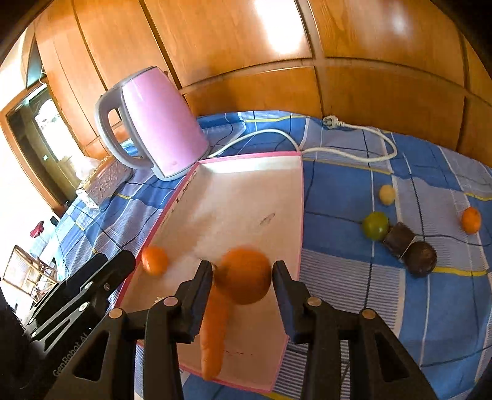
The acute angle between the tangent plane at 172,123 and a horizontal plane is 84°.
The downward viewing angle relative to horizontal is 42°.
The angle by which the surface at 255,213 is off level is 2°.
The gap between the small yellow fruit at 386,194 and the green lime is 4.1 centimeters.
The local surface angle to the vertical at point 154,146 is 4°.
